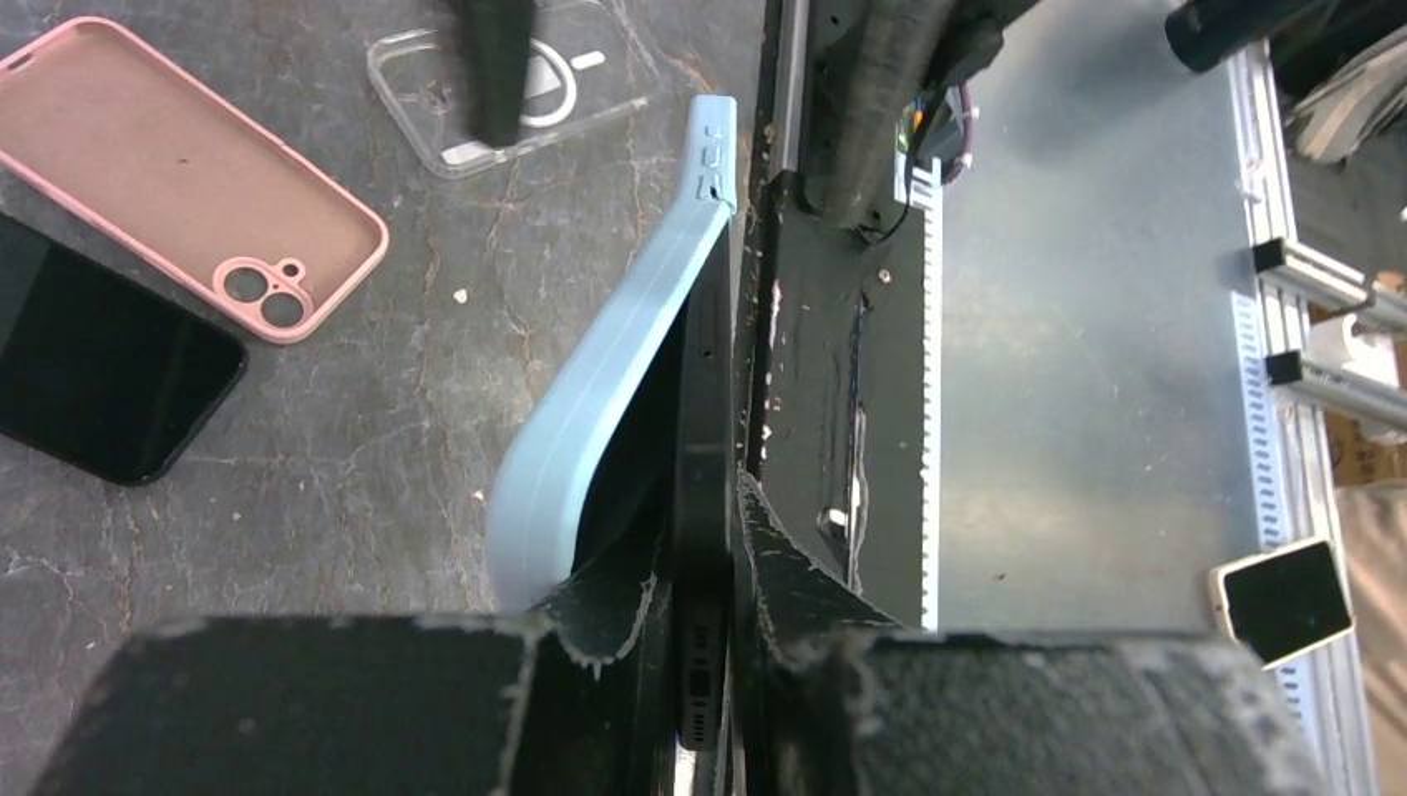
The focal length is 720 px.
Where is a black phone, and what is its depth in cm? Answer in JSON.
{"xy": [120, 365], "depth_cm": 28.3}
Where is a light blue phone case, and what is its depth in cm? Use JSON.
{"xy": [564, 435], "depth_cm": 9.1}
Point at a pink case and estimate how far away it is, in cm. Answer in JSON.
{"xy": [125, 140], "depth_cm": 30.4}
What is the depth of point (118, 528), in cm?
27.7
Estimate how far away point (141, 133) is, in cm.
30.7
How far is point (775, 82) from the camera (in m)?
0.471
